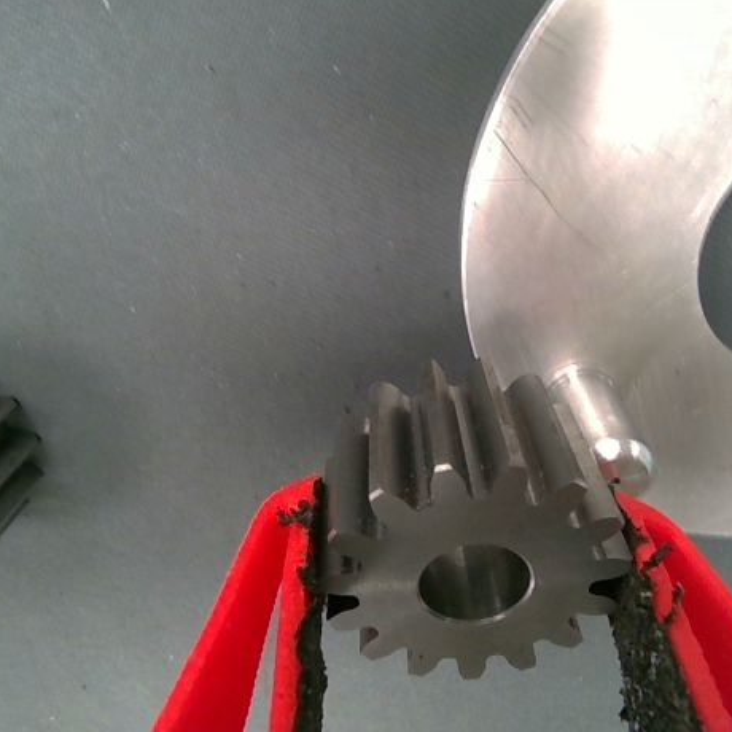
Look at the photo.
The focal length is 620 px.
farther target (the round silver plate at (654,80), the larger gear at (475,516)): The round silver plate.
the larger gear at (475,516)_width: 4 cm.
